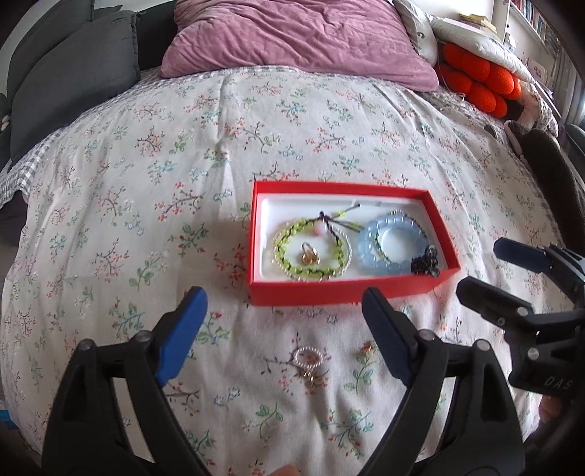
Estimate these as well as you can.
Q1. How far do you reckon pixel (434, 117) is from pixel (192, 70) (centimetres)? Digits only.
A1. 57.5

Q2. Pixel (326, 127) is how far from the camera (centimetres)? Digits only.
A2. 31.3

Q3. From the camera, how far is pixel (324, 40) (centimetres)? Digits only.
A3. 42.1

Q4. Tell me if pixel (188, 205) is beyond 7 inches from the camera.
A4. Yes

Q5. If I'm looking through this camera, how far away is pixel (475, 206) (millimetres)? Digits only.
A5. 261

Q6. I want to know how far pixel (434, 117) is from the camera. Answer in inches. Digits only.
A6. 13.5

